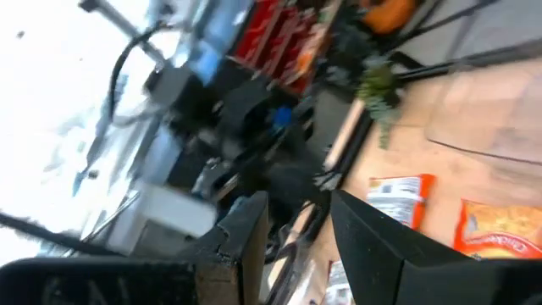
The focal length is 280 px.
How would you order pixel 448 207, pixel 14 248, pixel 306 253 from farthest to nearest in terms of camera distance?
1. pixel 14 248
2. pixel 306 253
3. pixel 448 207

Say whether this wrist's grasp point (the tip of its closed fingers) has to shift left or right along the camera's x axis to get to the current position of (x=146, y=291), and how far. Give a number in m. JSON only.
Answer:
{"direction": "left", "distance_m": 0.027}

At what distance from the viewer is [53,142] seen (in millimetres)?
3196

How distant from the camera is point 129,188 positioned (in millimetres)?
4259

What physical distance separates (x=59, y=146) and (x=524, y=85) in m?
4.099

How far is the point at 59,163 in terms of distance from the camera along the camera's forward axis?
334.0 centimetres

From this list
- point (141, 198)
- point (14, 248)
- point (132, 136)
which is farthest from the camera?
point (141, 198)

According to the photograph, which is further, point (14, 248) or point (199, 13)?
point (199, 13)

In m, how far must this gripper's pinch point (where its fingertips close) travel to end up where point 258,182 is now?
0.217

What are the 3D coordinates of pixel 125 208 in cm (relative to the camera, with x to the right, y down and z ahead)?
(-228.1, 85.5, 424.8)

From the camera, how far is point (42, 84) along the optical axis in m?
2.799

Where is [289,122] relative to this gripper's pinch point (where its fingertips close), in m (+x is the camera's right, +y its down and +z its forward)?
(0.011, -0.058, 0.231)

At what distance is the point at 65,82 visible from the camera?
9.827 ft

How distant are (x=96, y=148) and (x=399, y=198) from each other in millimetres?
4031

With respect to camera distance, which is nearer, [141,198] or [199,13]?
[199,13]

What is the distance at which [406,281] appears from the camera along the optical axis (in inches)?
2.21

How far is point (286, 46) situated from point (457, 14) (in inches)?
90.82

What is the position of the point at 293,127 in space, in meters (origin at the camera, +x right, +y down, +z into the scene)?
(0.026, -0.032, 0.332)

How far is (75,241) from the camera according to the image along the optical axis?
64.5cm

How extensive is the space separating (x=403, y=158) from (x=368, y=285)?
54.6 cm

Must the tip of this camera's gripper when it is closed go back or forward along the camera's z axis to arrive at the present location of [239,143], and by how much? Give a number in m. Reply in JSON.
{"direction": "forward", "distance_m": 0.212}

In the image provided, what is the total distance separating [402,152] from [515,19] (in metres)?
1.594

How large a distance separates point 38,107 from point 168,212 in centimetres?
237.2

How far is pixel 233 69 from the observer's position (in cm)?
419.6

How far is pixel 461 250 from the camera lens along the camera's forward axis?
0.343 m

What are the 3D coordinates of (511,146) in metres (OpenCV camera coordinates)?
(0.324, -0.011, 0.367)

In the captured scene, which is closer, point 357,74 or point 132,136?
point 357,74
